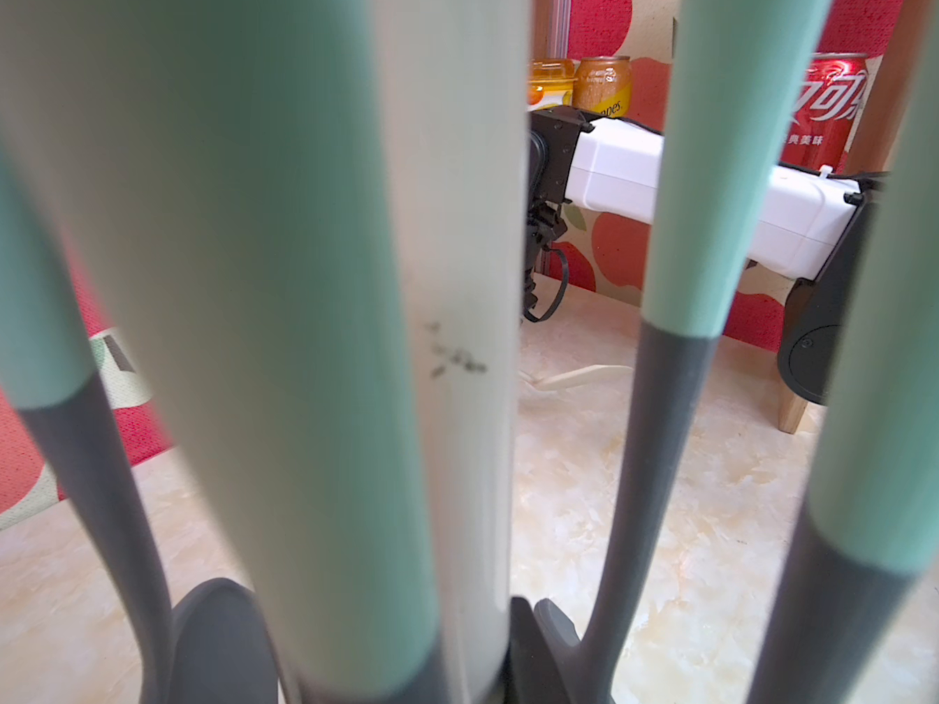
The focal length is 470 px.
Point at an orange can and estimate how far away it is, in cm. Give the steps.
Pixel: (606, 74)
Endpoints: (575, 84), (631, 87)
Size in the image = sqrt((631 - 575)^2 + (87 - 84)^2) = 56 px
Physical size: about 6.0 cm
Distance = focal length * physical size / size in the image = 470 * 6.0 / 56 = 50.4 cm
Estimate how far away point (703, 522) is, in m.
0.411
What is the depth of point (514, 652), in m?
0.071
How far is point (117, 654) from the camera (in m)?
0.331
